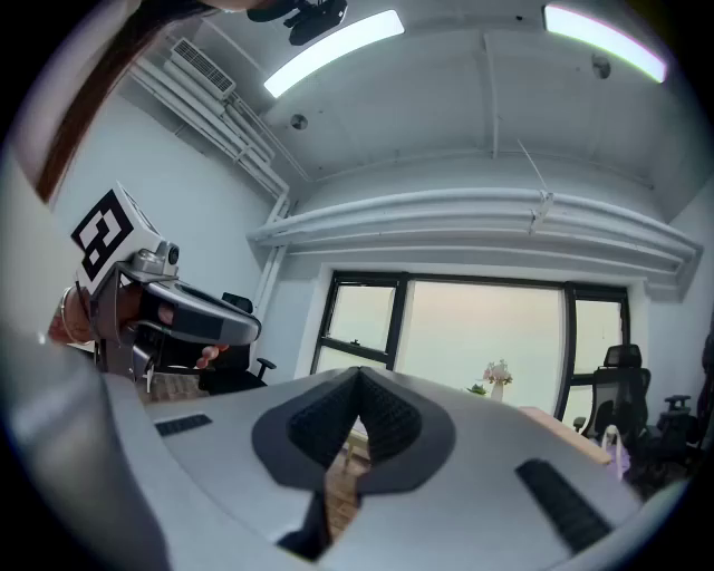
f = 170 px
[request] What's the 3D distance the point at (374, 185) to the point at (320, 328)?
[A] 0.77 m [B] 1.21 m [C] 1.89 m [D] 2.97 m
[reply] [C]
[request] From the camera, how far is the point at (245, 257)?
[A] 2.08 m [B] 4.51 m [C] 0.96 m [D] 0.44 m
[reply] [A]
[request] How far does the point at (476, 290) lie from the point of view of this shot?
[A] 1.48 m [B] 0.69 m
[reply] [A]
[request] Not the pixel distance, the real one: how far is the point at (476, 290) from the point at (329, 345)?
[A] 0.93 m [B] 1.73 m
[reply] [B]
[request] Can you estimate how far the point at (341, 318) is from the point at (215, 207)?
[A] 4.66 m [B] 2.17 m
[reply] [B]
